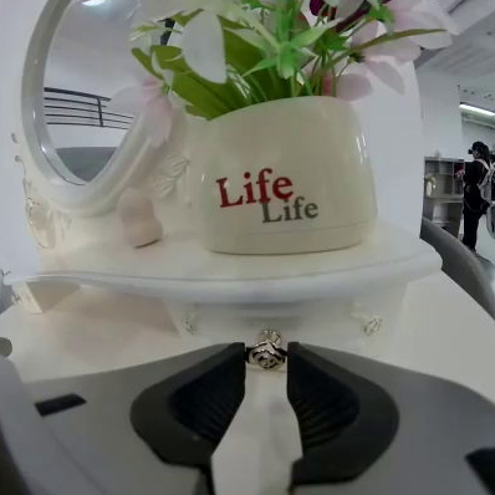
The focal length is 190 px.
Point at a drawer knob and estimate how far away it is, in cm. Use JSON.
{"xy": [265, 351], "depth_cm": 9.2}
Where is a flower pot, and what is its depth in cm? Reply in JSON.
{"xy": [286, 192], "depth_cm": 8.3}
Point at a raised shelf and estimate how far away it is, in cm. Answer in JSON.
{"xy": [235, 269], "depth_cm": 9.7}
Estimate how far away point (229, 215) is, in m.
0.096
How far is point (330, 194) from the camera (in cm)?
8.2
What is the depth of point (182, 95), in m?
0.080
